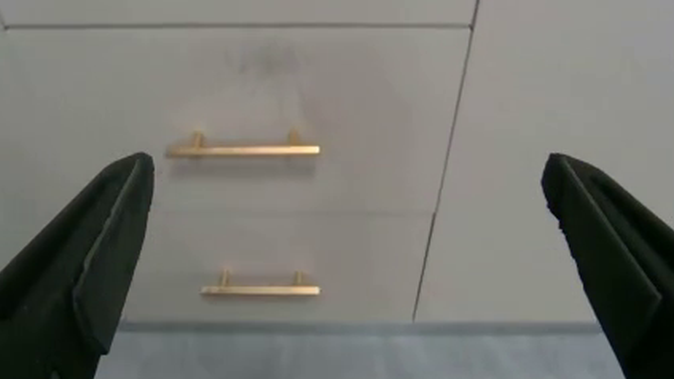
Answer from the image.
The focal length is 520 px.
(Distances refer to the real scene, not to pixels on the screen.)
<question>Now find how far point <386, 75> is from point <195, 330>.</question>
<answer>57.0 cm.</answer>
<question>Kindly provide the distance between point <321, 226> and point <489, 376>.</question>
<answer>38.0 cm.</answer>
<question>Is the distance from the camera to point <489, 376> smaller than the distance from the camera to point <583, 59>? Reply YES or NO.</question>
<answer>NO.</answer>
<question>So how far away from us is point <279, 271> in this picture?</question>
<answer>67.7 cm.</answer>
<question>Pick the nearer of point <195, 330> and point <386, 75>.</question>
<answer>Point <386, 75>.</answer>
<question>Are the camera and point <481, 346> more than 160 cm apart? Reply YES or NO.</question>
<answer>NO.</answer>
